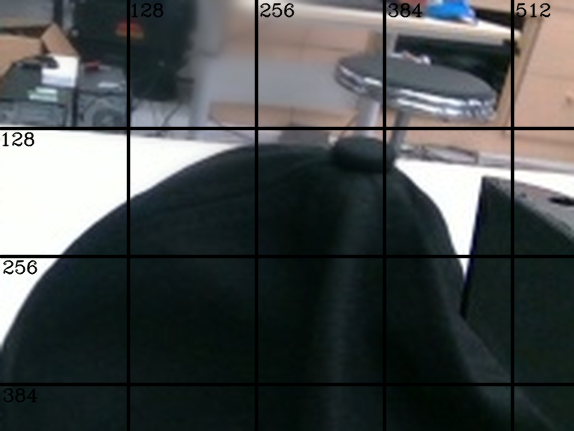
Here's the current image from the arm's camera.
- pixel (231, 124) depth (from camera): 2.85 meters
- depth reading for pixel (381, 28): 1.63 meters
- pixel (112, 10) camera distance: 2.76 meters
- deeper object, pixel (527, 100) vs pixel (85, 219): pixel (527, 100)
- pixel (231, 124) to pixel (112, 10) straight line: 0.74 meters
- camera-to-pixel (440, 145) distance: 3.19 meters
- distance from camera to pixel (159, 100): 2.97 meters
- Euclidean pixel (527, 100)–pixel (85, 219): 3.09 meters
